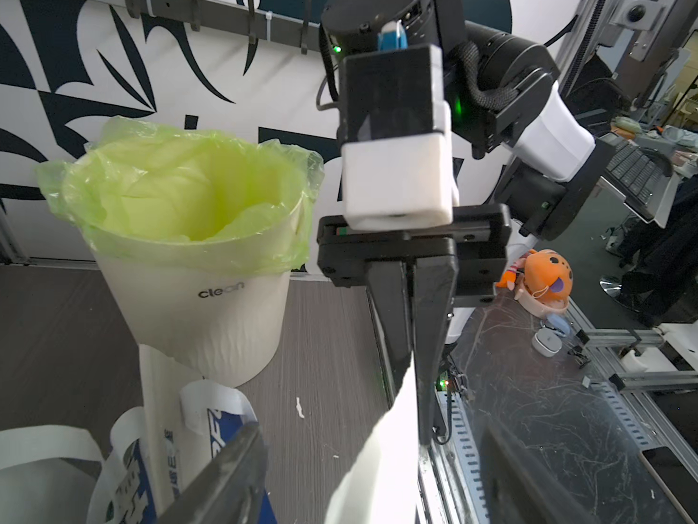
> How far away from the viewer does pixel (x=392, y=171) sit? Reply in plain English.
The distance between the lens and pixel (x=392, y=171) is 8.7 cm.
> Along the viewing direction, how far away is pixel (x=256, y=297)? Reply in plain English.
In this image, the depth of pixel (x=256, y=297) is roughly 41.5 cm.
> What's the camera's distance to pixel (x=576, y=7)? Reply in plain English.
The camera's distance to pixel (x=576, y=7) comes out to 51.7 cm.
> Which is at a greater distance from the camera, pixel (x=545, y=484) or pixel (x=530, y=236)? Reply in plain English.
For pixel (x=545, y=484) versus pixel (x=530, y=236), the deeper object is pixel (x=530, y=236).
